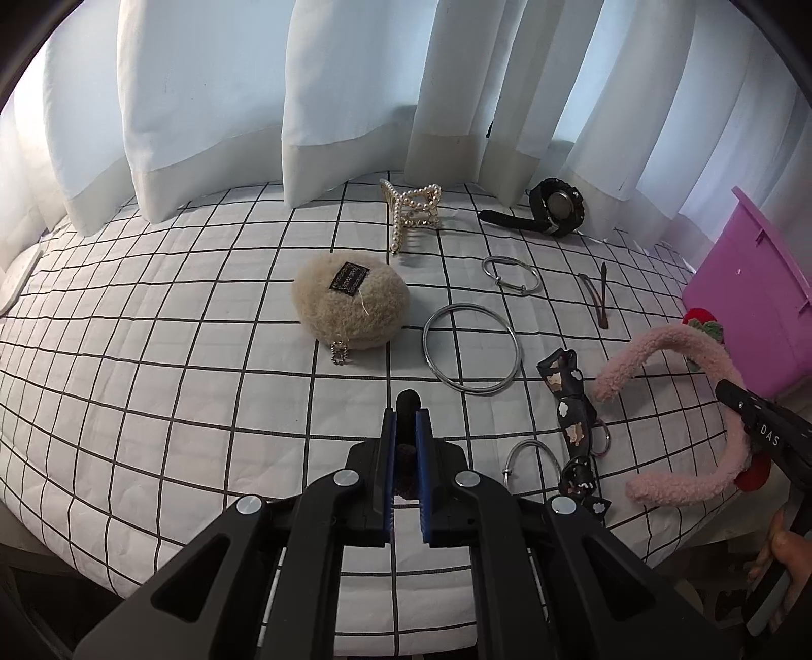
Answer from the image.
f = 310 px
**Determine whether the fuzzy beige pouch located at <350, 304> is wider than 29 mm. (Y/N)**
Y

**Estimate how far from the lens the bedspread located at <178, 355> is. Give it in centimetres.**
17.6

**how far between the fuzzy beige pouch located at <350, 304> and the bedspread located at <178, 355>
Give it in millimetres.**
133

